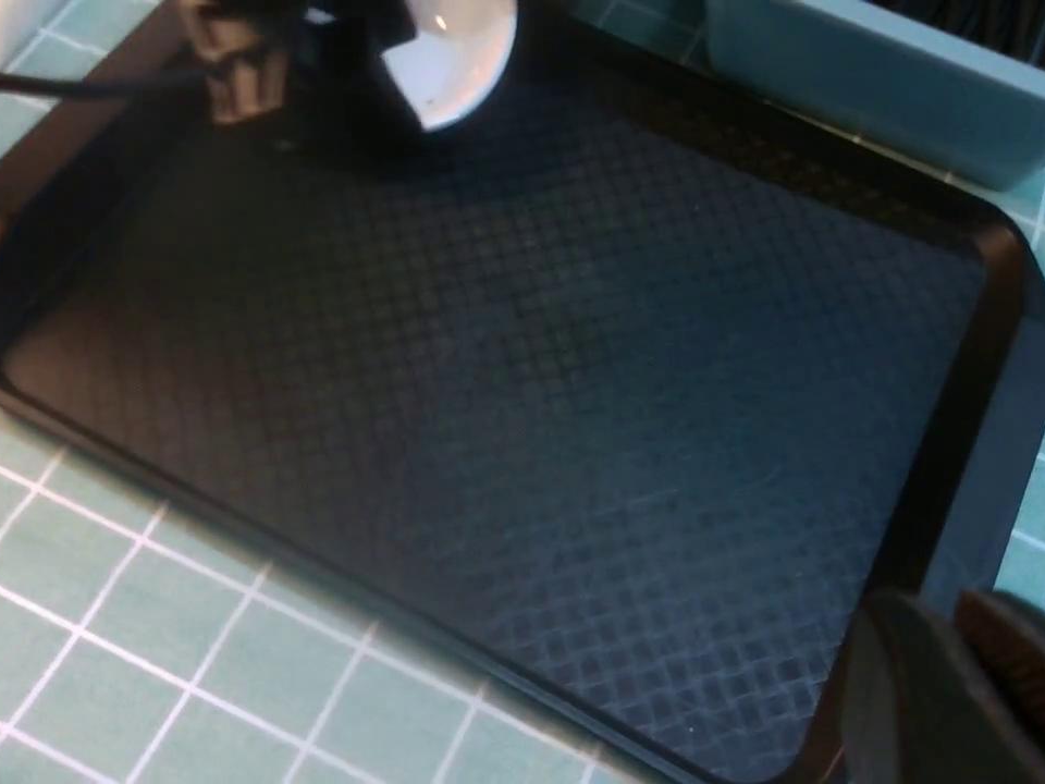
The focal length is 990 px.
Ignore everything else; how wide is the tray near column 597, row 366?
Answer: Roughly 16.3 inches
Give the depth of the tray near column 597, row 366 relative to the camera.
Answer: Roughly 17.0 inches
